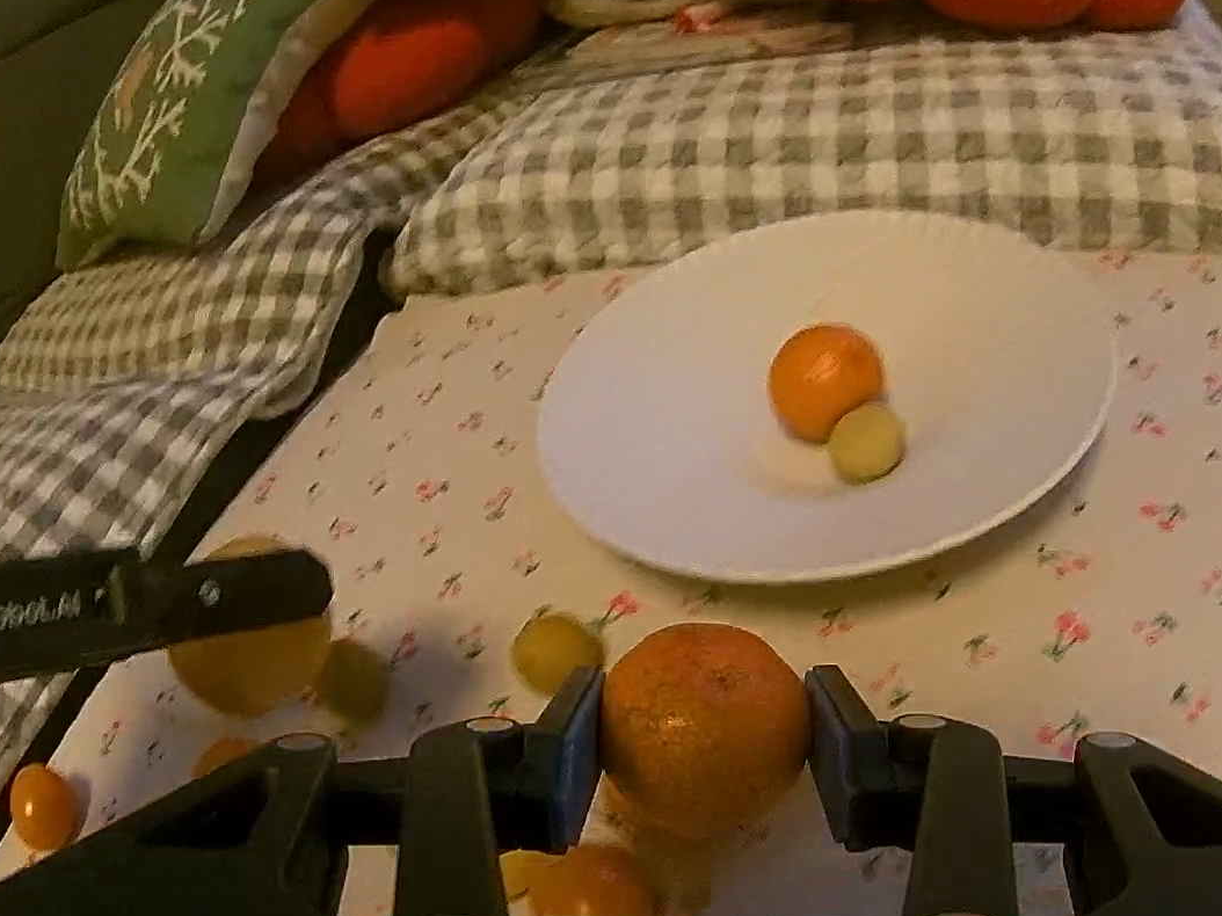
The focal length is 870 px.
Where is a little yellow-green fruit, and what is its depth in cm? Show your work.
Position in the image: (867, 444)
Edge pixels: (831, 462), (903, 426)
Size in the image = √((903 - 831)² + (462 - 426)²) = 80 px
Real size ≈ 2.9 cm
Distance = focal length × real size / size in the image = 870 × 2.9 / 80 = 31.5 cm
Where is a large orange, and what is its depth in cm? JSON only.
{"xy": [704, 724], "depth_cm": 11.8}
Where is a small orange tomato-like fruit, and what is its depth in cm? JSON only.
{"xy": [42, 805], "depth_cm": 26.1}
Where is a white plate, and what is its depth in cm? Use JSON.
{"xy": [663, 441], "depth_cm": 33.0}
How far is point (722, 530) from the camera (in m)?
0.278
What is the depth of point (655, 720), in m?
0.119
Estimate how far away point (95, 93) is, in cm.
70.9
